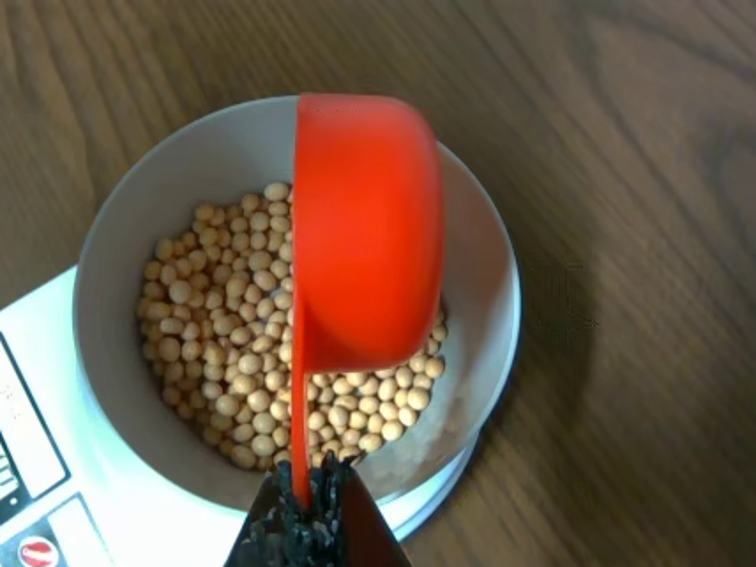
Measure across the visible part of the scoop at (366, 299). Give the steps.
Physical size ≈ 2.9 cm
Edges: (294, 299), (437, 300)
Size in pixels = √((437 - 294)² + (300 - 299)²) = 143 px
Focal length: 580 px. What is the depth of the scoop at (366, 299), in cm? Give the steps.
Depth = focal length × physical size / size in pixels = 580 × 2.9 / 143 = 11.8 cm
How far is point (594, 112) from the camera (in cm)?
25.5
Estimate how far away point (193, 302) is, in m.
0.184
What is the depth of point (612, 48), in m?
0.264
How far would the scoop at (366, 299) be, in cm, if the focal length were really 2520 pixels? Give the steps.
Depth = focal length × physical size / size in pixels = 2520 × 2.9 / 143 = 51.1 cm
